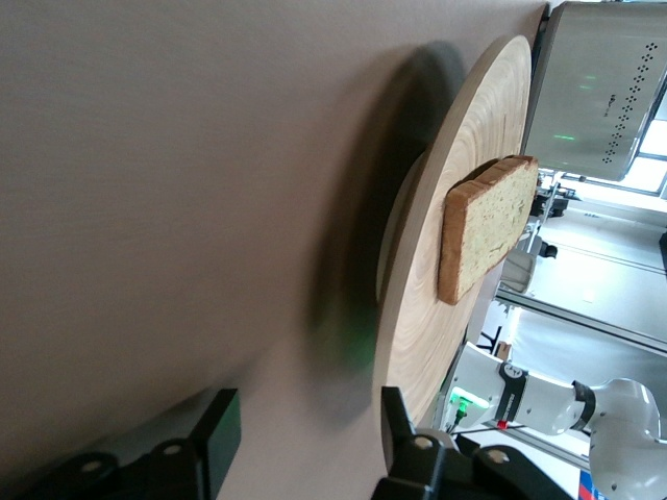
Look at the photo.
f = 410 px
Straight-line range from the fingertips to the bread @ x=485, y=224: 17 cm.
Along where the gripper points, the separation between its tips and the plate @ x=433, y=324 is 15 cm.
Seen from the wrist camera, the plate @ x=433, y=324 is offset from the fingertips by 8 cm to the right.
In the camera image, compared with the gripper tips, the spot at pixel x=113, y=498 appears lower.
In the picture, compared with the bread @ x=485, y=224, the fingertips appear lower.
